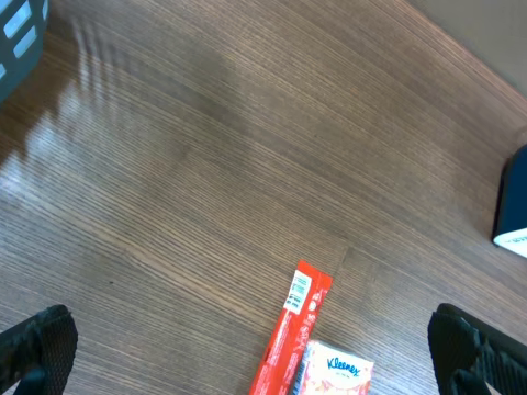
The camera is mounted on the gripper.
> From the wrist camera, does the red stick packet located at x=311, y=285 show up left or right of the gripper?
right
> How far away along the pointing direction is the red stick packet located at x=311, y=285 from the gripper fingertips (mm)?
168 millimeters
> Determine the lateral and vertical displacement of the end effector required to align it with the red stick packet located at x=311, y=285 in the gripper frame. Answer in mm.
right by 48 millimeters; down by 128 millimeters
